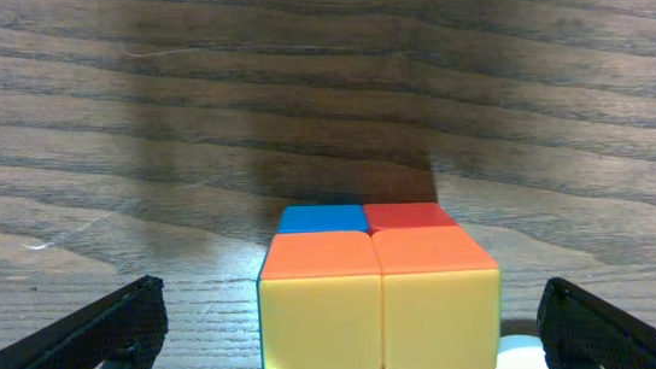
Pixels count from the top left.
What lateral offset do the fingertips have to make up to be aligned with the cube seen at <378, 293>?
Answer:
Just about 0.3 inches right.
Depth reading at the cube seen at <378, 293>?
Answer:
Somewhere near 3.1 inches.
